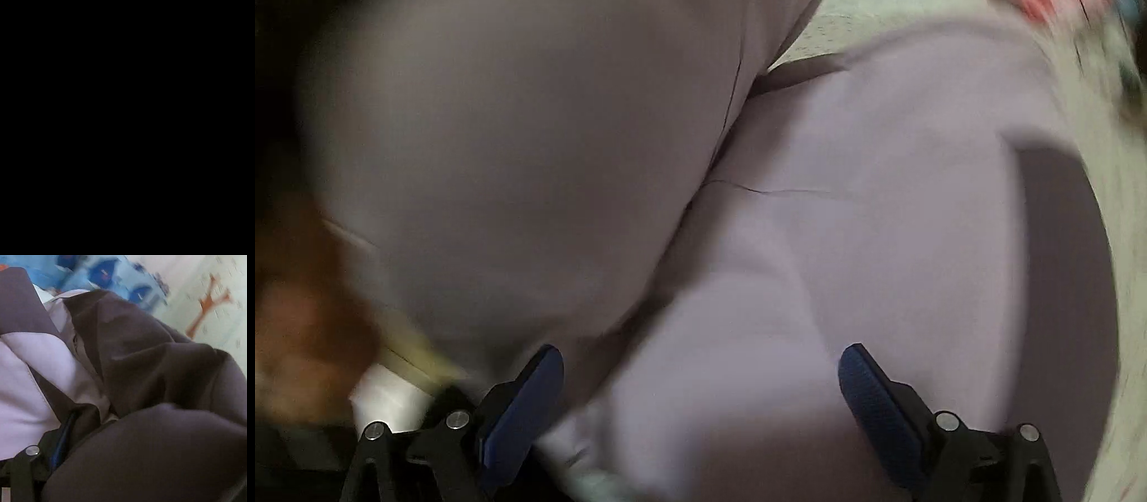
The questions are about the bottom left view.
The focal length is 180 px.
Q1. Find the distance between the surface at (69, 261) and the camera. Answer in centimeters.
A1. 98.4 centimeters

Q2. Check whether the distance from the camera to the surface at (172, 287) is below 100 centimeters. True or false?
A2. False

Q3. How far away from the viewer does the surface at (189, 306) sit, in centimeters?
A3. 164.6 centimeters

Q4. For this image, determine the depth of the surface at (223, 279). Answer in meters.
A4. 1.380 meters

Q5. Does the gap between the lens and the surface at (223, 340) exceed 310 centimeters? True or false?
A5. False

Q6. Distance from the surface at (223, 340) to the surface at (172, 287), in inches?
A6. 26.2 inches

